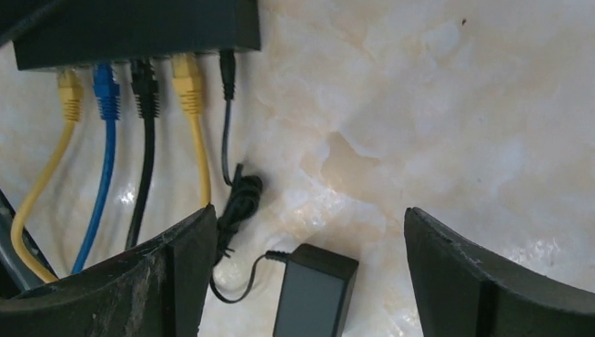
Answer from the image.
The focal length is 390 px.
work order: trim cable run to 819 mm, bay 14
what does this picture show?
it shows a gripper over a light marbled surface with a black box, several plugged-in cables and a black power adapter.
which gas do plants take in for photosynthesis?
carbon dioxide
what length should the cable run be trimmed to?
819 mm
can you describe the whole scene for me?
a black box sits at the top left of a pale, marbled surface with yellow, blue and black cables plugged into it. a thin black cord with a bundled section lies below it, and a small black block with a cord coming out sits near the bottom. two dark gripper jaws reach in from the lower left and right.
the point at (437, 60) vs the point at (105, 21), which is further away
The point at (105, 21)
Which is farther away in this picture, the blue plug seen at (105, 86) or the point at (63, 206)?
The point at (63, 206)
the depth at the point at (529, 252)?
Approximately 18.2 cm
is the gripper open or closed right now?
the gripper is open, with a wide gap between its two jaws.
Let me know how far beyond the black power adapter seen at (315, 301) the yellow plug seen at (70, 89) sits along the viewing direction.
Approximately 5.1 cm
